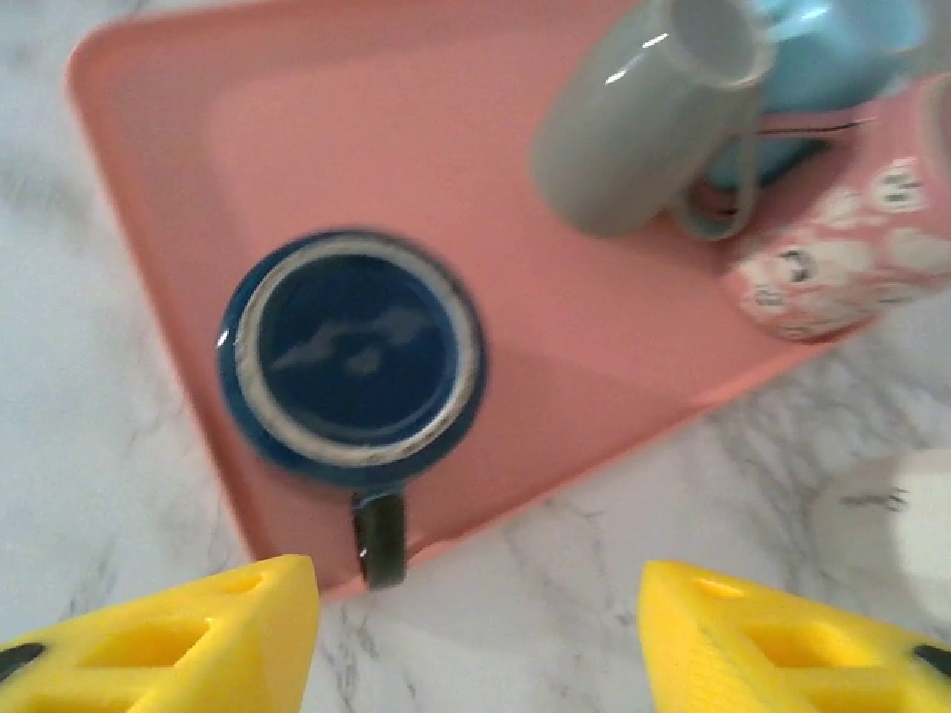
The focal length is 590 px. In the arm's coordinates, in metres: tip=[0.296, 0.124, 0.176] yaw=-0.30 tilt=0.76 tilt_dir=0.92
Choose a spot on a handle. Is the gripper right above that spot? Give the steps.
Handle: pixel (378, 513)
Spot straight below the gripper: (379, 554)
Error right in the image ≈ -0.003 m
Error up in the image ≈ 0.014 m
Image right, in the arm's axes = (cos(yaw), sin(yaw)) = (cos(-0.30), sin(-0.30)) = (0.955, -0.296)
Image up, in the arm's axes = (-sin(yaw), cos(yaw)) = (0.296, 0.955)
Move = error right · image right + error up · image up = -0.003 · (0.955, -0.296) + 0.014 · (0.296, 0.955) = (0.001, 0.014) m
New position = tip + move = (0.296, 0.124) + (0.001, 0.014) = (0.297, 0.138) m
Length of the move = √(0.001² + 0.014²) = 0.014 m
Lined up (within 0.02 m)? 0.014 < 0.02, so yes
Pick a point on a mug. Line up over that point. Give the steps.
Mug: pixel (354, 364)
Spot straight below the gripper: (379, 554)
Error right in the image ≈ -0.015 m
Error up in the image ≈ 0.056 m
Image right, in the arm's axes = (cos(yaw), sin(yaw)) = (cos(-0.30), sin(-0.30)) = (0.955, -0.296)
Image up, in the arm's axes = (-sin(yaw), cos(yaw)) = (0.296, 0.955)
Move = error right · image right + error up · image up = -0.015 · (0.955, -0.296) + 0.056 · (0.296, 0.955) = (0.002, 0.058) m
New position = tip + move = (0.296, 0.124) + (0.002, 0.058) = (0.298, 0.182) m
Length of the move = √(0.002² + 0.058²) = 0.058 m
Already lined up (within 0.02 m)? 0.058 ≥ 0.02, so no
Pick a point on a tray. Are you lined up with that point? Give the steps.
Tray: pixel (248, 127)
Spot straight below the gripper: (379, 554)
Error right in the image ≈ -0.064 m
Error up in the image ≈ 0.189 m
Image right, in the arm's axes = (cos(yaw), sin(yaw)) = (cos(-0.30), sin(-0.30)) = (0.955, -0.296)
Image up, in the arm's axes = (-sin(yaw), cos(yaw)) = (0.296, 0.955)
Move = error right · image right + error up · image up = -0.064 · (0.955, -0.296) + 0.189 · (0.296, 0.955) = (-0.005, 0.199) m
New position = tip + move = (0.296, 0.124) + (-0.005, 0.199) = (0.291, 0.323) m
Length of the move = √((-0.005)² + 0.199²) = 0.199 m
Lined up (within 0.02 m)? 0.199 ≥ 0.02, so no
